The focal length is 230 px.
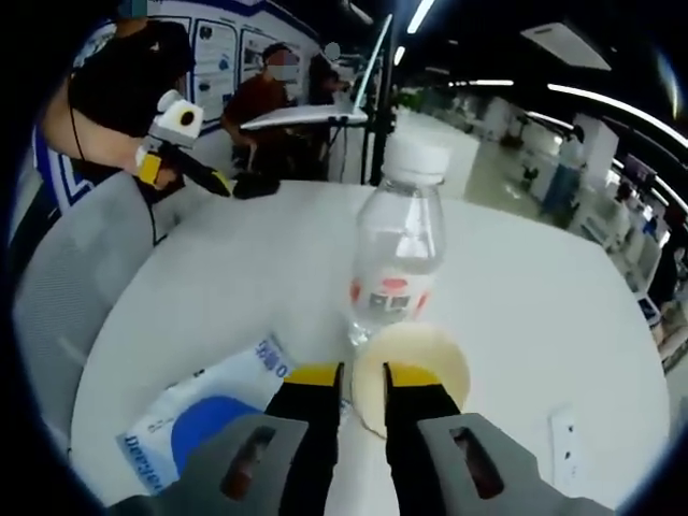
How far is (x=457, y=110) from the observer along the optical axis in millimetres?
3528

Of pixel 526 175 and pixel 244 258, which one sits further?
pixel 526 175

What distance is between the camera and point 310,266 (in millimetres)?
281

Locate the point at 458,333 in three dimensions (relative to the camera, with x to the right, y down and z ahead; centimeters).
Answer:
(10.9, 7.6, 22.2)

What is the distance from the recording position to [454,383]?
10.9 cm

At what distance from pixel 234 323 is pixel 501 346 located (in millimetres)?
293

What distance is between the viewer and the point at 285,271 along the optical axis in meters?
0.27

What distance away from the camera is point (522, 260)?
333 mm

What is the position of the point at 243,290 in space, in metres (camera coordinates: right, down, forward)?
(-0.133, 0.032, 0.240)

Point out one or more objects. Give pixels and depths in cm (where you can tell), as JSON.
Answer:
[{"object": "water bottle", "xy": [399, 253]}, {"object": "white table", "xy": [538, 291], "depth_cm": 27.7}, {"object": "pale cream paper cup", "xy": [432, 347], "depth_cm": 12.8}]

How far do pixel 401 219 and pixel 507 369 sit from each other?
0.686ft

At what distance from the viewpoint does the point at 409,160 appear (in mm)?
94

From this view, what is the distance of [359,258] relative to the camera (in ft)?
0.44

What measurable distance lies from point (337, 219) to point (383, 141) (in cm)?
35.3

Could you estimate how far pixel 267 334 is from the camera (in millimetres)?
205

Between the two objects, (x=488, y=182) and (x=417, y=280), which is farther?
(x=488, y=182)

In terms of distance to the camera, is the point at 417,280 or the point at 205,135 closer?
the point at 417,280

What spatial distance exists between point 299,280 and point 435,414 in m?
0.22
